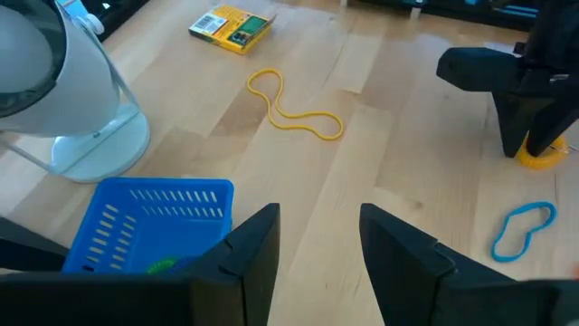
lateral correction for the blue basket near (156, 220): left
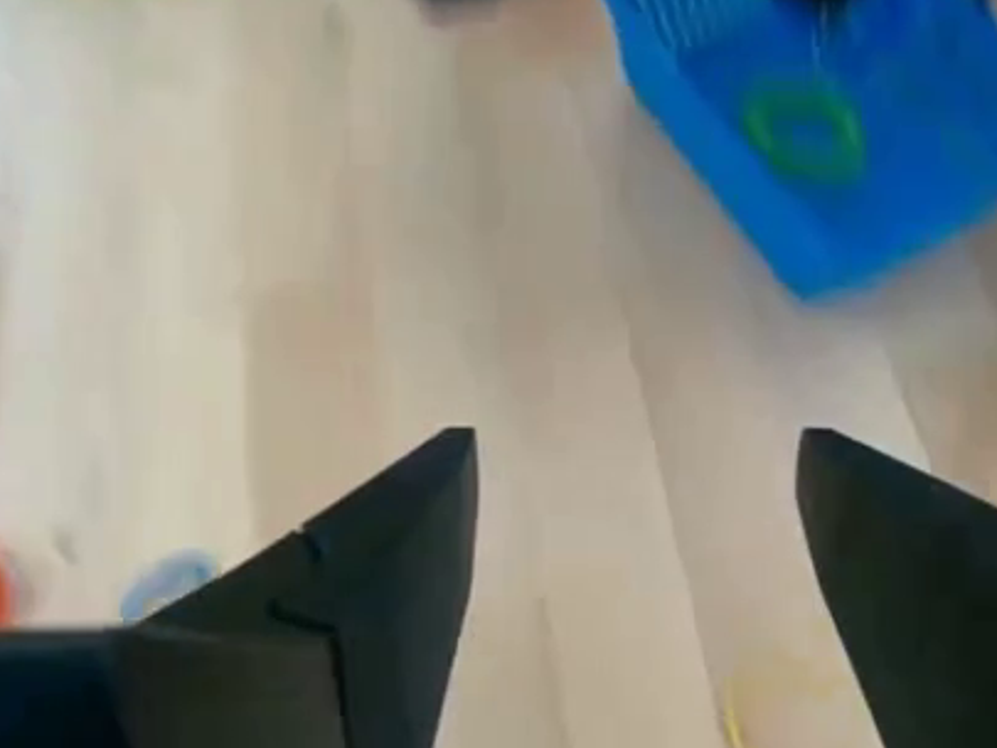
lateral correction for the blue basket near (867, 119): right
